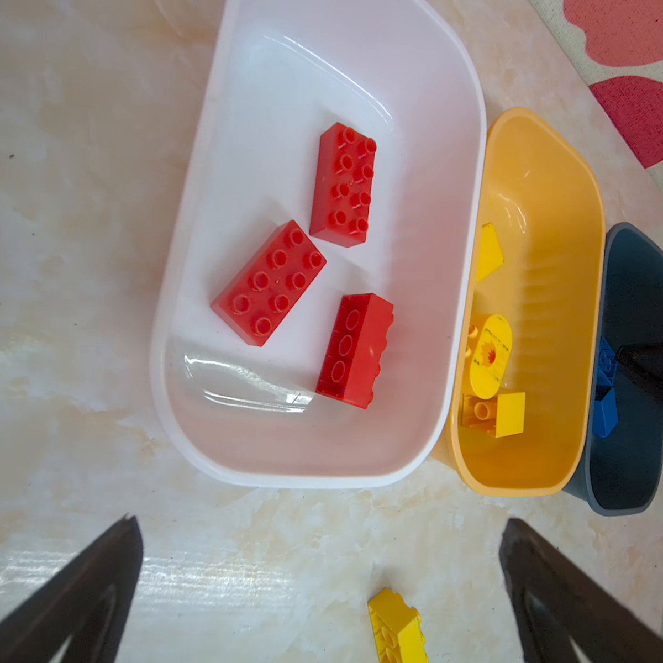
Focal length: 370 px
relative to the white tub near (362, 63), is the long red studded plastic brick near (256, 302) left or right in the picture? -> left
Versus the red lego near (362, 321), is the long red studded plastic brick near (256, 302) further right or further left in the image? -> left
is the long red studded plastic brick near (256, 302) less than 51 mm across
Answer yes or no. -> yes
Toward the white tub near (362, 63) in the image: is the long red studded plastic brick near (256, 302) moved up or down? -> up
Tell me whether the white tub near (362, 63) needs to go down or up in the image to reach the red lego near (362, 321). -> down
